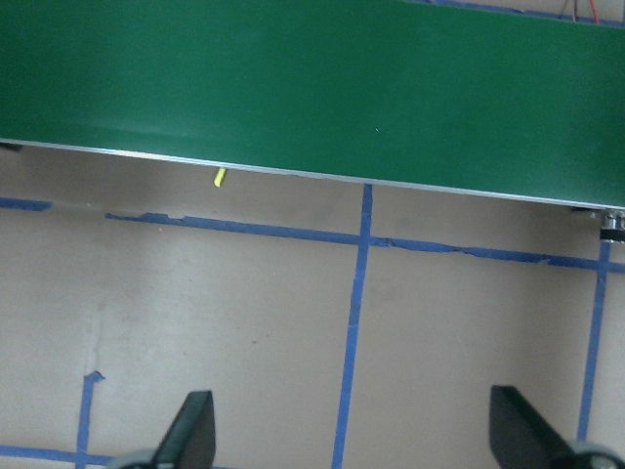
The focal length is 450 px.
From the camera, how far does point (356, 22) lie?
372mm

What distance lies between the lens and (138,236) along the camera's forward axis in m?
0.432

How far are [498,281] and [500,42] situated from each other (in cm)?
21.7

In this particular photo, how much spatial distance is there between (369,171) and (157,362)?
0.270 metres

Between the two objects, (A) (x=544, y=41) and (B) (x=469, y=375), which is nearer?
(A) (x=544, y=41)

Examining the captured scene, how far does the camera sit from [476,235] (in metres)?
0.439

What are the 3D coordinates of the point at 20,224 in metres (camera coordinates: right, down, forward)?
(-0.282, -0.009, 0.429)

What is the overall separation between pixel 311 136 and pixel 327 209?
88mm

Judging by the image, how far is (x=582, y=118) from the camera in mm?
375

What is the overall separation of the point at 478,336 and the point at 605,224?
153 millimetres

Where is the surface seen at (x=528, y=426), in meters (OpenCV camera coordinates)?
(0.056, 0.051, 0.118)

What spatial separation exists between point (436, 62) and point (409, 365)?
0.278 meters

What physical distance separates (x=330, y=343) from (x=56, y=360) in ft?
0.862

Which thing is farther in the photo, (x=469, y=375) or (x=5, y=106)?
(x=469, y=375)

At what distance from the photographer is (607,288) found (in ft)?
1.451

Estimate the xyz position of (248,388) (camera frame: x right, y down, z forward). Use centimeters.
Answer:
(-6.5, 14.9, 43.5)

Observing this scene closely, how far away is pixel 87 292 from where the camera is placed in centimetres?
43.1

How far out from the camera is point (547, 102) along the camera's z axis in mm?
374

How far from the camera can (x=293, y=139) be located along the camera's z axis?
1.213ft

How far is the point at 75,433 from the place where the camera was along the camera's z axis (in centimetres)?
43.1

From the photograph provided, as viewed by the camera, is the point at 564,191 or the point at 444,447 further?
the point at 444,447
